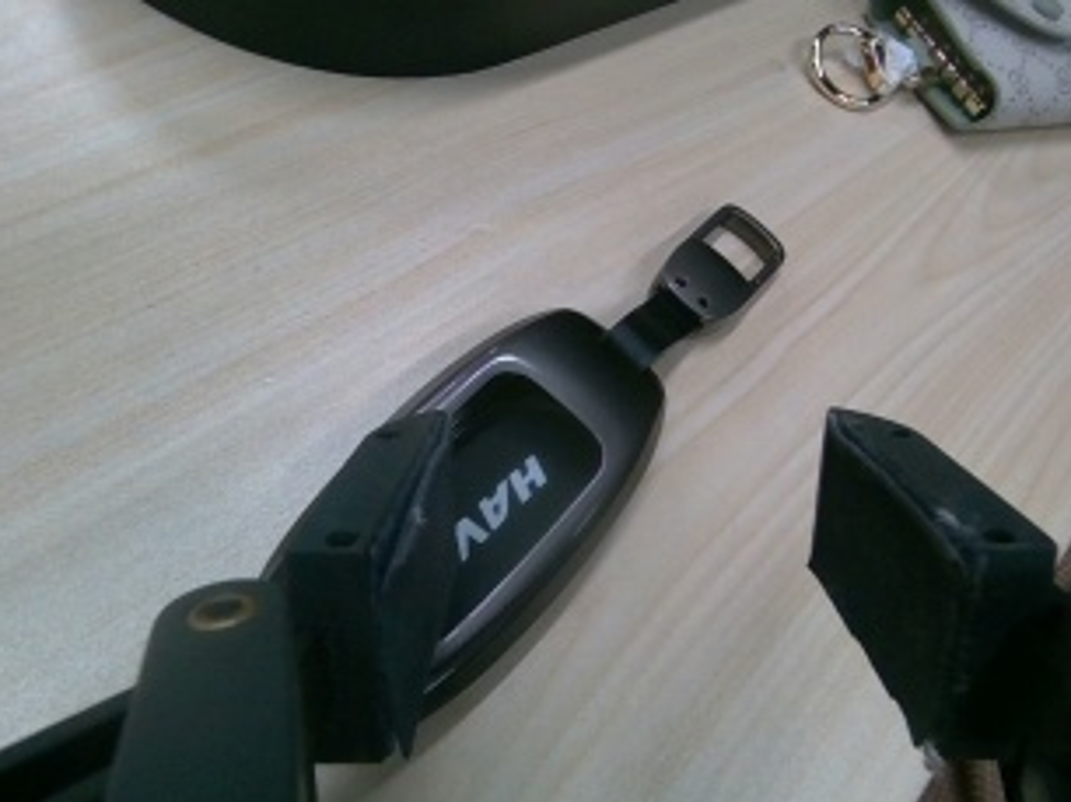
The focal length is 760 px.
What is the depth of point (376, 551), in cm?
7.3
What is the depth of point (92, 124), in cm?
15.5
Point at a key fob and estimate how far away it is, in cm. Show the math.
Location: (551, 397)
Opposite edges: (457, 360), (629, 493)
Size in pixels = √((629 − 457)² + (493 − 360)²) = 217 px
True size ≈ 4.2 cm
Depth = focal length × true size ÷ size in pixels = 760 × 4.2 ÷ 217 = 14.7 cm
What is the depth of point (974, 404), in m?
0.20
